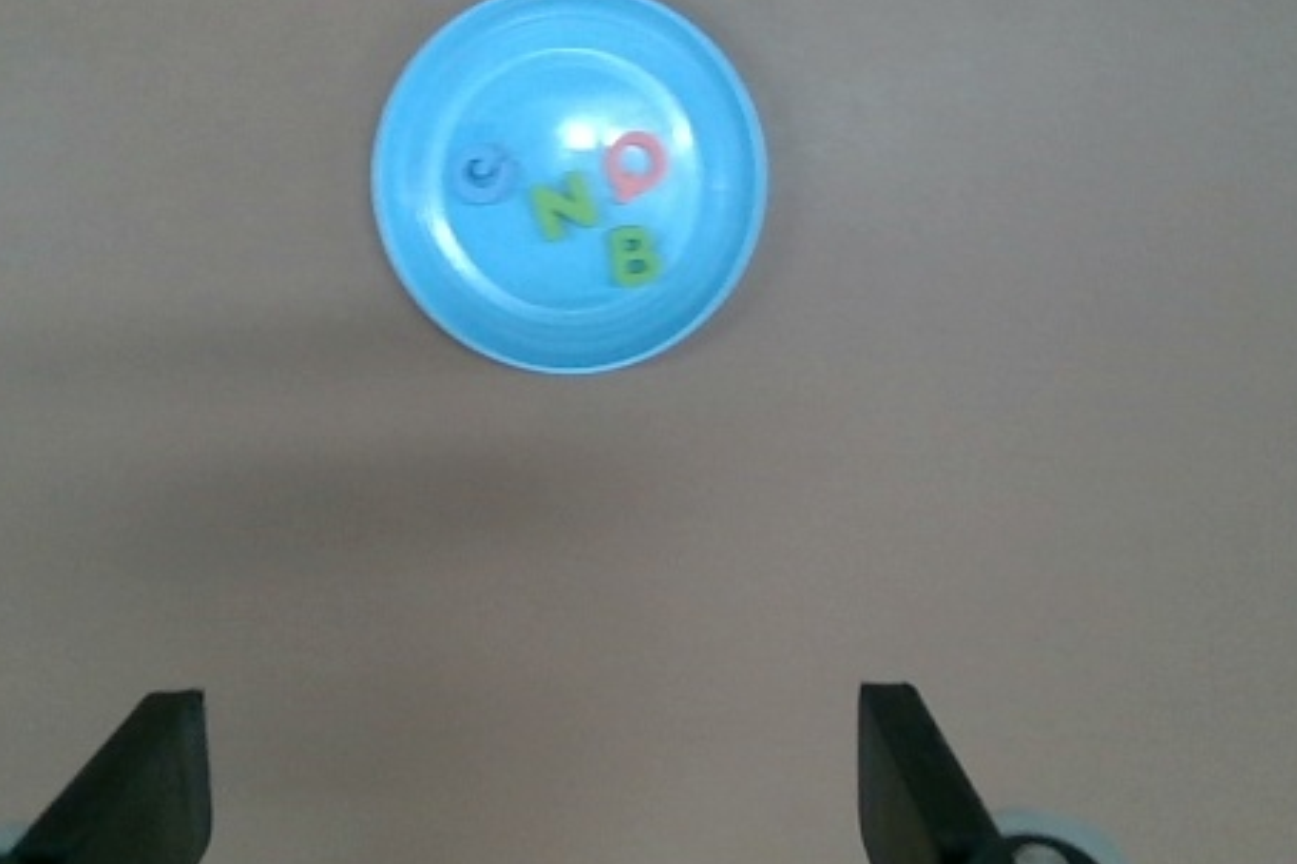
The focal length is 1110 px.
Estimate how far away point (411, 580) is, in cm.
60.7
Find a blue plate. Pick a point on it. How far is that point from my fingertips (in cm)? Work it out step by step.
Where the fingertips would meet: pixel (533, 705), depth ~ 16.4 cm
Blue plate: pixel (571, 172), depth ~ 57.5 cm
Ahead = object depth - fingertip depth = 57.5 - 16.4 = 41.1 cm
Right of the fingertips ~ -0.7 cm
Down from the fingertips ~ -12.8 cm
Straight-line distance = sqrt(ahead**2 + right**2 + down**2) = sqrt(41.1**2 + (-0.7)**2 + (-12.8)**2) = 43.1 cm
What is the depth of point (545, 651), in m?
0.609
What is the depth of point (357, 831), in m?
0.624
